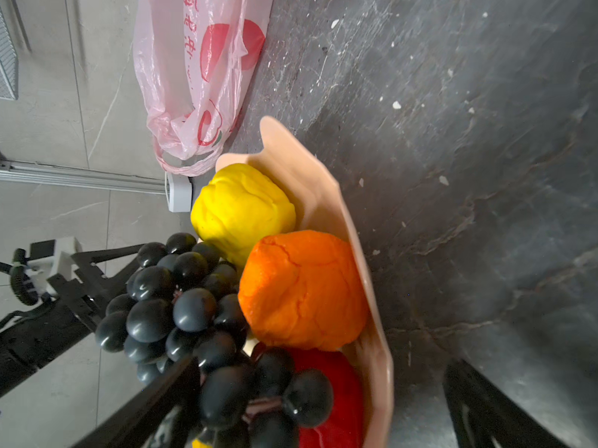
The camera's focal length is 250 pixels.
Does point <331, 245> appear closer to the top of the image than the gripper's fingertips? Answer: Yes.
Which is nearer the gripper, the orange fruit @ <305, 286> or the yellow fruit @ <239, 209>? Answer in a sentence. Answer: The orange fruit is nearer.
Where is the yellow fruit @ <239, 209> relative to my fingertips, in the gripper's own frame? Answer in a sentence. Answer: It's 5.2 cm to the left, 2.2 cm up and 8.9 cm forward.
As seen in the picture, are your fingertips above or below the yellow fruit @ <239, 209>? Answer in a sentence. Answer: In the picture, the fingertips are below the yellow fruit @ <239, 209>.
